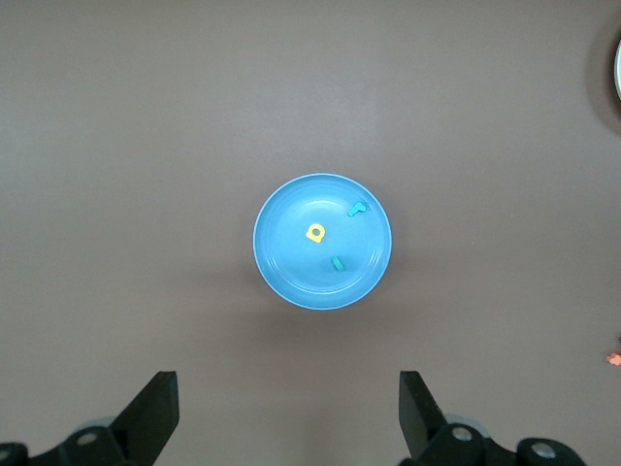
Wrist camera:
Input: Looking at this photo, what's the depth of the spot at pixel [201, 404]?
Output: About 60.1 centimetres
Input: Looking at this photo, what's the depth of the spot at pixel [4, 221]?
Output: About 56.6 centimetres
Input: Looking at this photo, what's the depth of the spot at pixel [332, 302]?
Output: About 55.2 centimetres
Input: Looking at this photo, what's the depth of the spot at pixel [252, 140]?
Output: About 54.2 centimetres
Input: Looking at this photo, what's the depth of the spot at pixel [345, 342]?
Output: About 58.1 centimetres
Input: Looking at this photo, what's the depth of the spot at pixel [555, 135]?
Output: About 53.3 centimetres
